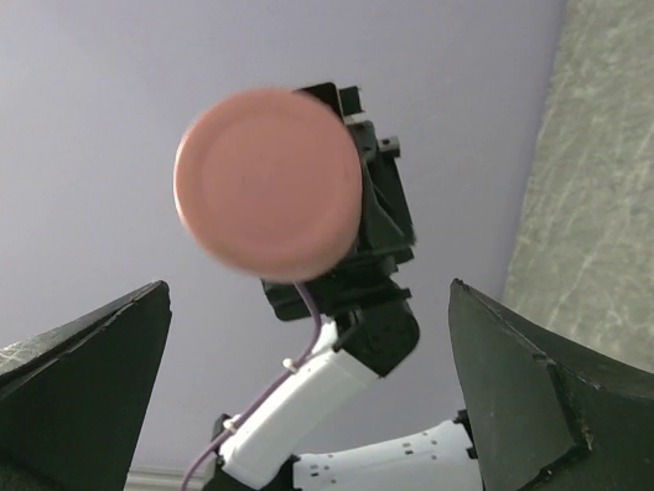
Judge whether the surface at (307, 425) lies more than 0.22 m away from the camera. Yes
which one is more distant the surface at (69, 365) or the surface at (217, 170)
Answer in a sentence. Measured from the camera, the farther of the surface at (69, 365) and the surface at (217, 170) is the surface at (217, 170).
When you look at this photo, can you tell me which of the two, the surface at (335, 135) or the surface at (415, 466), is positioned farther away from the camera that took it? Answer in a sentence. Between the surface at (335, 135) and the surface at (415, 466), the object deeper in the scene is the surface at (415, 466).
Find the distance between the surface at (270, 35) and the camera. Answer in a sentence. The distance from the camera to the surface at (270, 35) is 0.724 m.
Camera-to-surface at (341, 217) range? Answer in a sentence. Along the camera's viewing axis, the surface at (341, 217) is 0.150 m out.
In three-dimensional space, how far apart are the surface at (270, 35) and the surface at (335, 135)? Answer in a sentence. The real-world distance between the surface at (270, 35) and the surface at (335, 135) is approximately 0.643 m.
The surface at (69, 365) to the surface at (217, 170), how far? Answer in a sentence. A string stretched from the surface at (69, 365) to the surface at (217, 170) would measure 0.075 m.
